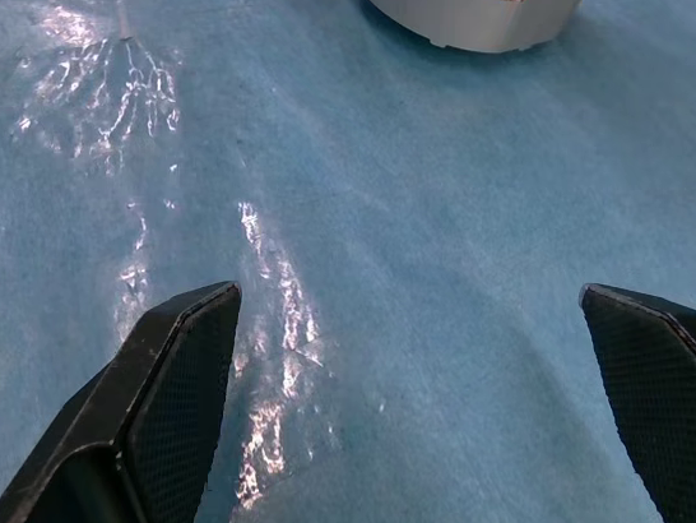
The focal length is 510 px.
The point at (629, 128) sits 19.2 cm from the camera.
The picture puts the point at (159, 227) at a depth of 14.1 cm.
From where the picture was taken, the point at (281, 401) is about 12.3 cm away.
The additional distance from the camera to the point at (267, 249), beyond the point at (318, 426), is 2.1 cm.
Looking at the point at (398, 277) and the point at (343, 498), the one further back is the point at (398, 277).
